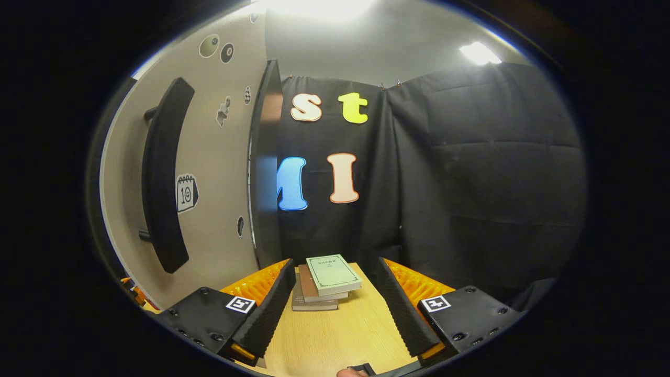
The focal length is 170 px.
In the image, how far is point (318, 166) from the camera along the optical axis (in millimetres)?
826

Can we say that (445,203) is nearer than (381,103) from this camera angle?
Yes

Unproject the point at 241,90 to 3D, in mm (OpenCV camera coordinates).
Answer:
(-177, -215, 219)

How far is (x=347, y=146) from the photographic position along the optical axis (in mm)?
874

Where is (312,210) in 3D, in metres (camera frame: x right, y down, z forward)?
(-0.114, 0.103, 0.812)

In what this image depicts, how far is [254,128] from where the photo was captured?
0.321 metres

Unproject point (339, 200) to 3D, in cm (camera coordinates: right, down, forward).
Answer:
(1.8, 4.9, 85.0)

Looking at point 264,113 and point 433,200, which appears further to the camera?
point 433,200

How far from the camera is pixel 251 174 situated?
332 millimetres

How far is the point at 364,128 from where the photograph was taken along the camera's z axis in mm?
910

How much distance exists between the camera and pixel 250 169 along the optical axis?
1.080 ft

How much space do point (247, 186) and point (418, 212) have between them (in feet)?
2.431

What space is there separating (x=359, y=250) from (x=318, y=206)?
0.366 meters

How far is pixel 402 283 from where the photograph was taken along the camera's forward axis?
3.76 inches

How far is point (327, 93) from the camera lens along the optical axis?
85.6 cm

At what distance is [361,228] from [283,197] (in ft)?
1.471

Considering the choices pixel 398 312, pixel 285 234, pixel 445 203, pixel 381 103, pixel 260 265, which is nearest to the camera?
pixel 398 312

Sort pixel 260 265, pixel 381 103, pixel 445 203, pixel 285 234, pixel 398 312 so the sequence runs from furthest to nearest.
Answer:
pixel 381 103 > pixel 285 234 > pixel 445 203 > pixel 260 265 > pixel 398 312

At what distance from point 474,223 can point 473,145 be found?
1.263ft

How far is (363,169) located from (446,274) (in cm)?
75.3

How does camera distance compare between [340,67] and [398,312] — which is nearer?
[398,312]

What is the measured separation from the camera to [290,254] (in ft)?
2.543

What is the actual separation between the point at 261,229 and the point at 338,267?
370 mm
